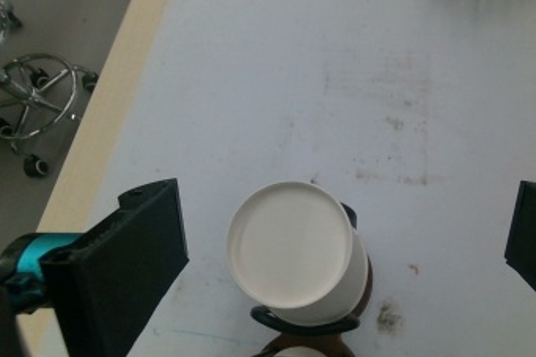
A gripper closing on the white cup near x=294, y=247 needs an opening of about 5.4 cm.
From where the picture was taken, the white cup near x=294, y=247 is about 14.9 cm away.
